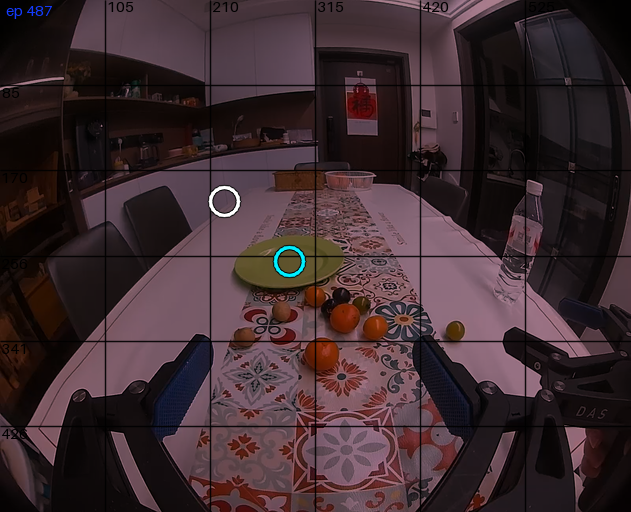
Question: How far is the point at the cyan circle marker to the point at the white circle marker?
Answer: 1.88 m

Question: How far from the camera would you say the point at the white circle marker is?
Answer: 2.11 m

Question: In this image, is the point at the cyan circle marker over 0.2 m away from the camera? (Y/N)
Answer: Y

